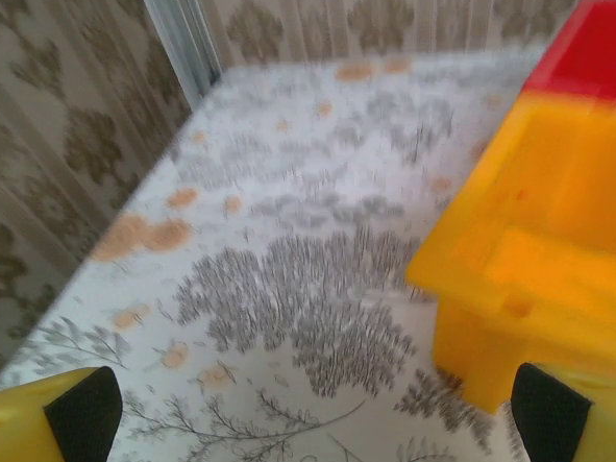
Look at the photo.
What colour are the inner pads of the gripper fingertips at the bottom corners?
The inner pads are black.
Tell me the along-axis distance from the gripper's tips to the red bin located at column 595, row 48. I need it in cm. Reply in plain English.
The red bin located at column 595, row 48 is 19.5 cm ahead.
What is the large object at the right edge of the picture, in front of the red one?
A yellow-orange plastic bin
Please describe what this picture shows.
A yellow-orange plastic bin and a red object stand on the right of a surface with a floral and leaf pattern, with patterned wallpaper behind and the two fingertips of a gripper at the bottom corners.
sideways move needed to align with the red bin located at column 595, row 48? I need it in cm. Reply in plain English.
Approximately 16.9 cm right.
